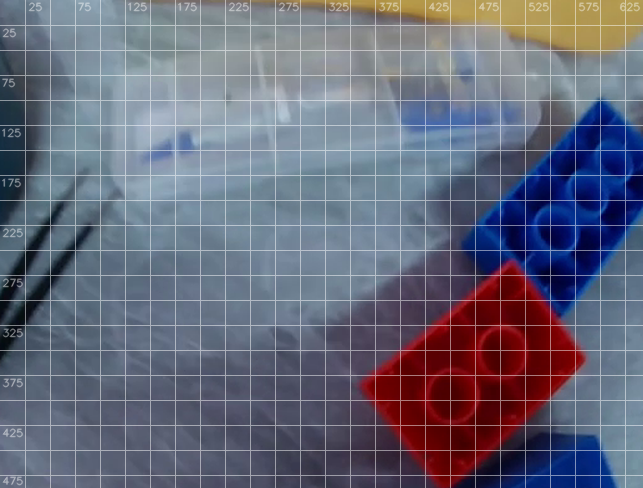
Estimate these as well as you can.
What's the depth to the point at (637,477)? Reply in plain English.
That's 4.9in.
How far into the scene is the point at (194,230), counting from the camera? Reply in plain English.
The depth is 5.8in.
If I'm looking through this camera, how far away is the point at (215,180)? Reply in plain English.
Its depth is about 5.4in.
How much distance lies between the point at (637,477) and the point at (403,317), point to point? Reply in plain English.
About 3.6in, straight-line.
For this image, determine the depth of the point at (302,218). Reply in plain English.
The point at (302,218) sits about 5.8in away.
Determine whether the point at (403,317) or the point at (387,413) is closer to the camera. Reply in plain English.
The point at (387,413).
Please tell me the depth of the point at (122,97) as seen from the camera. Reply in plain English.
I'd say 5.5in.
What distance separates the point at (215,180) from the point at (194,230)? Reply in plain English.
I get 0.7in.
